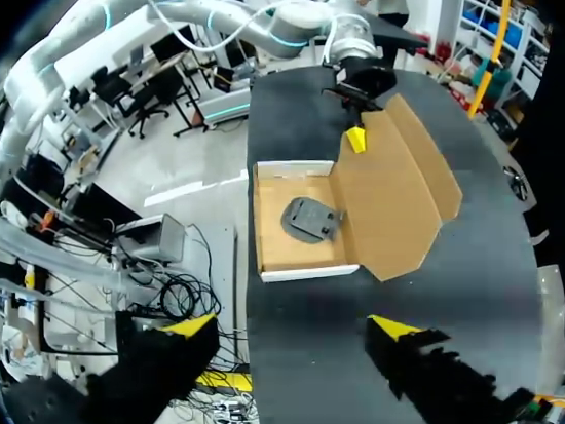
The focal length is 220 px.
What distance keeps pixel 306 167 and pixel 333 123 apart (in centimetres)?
18.2

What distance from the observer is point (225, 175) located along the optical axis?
1.485 m

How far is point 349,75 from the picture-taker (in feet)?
0.943

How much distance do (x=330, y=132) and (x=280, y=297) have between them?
373 mm

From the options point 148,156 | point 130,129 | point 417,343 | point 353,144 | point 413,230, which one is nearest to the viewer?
point 417,343

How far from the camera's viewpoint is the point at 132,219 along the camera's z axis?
1325 millimetres

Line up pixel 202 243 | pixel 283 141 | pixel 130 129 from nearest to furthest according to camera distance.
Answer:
pixel 283 141, pixel 202 243, pixel 130 129

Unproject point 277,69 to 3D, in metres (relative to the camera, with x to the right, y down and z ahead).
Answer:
(-0.070, -1.776, 2.239)

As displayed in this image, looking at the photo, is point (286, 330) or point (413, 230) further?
point (286, 330)

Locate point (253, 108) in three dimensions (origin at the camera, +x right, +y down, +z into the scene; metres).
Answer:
(-0.085, -0.303, 0.571)

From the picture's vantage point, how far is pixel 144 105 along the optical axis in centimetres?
198.1

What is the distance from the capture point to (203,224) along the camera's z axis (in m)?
1.202

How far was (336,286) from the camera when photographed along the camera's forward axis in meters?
0.318

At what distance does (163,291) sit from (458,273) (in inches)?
49.35

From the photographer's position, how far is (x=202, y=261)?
1092mm

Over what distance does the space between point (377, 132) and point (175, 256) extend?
1107 mm

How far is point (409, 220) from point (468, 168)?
1.213 feet

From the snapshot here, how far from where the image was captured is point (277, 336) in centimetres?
29.7

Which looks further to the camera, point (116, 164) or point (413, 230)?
point (116, 164)

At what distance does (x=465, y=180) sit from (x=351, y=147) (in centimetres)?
31.2

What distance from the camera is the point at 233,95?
1475 mm

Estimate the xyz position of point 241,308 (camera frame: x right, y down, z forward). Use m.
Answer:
(-0.212, 0.490, 1.010)
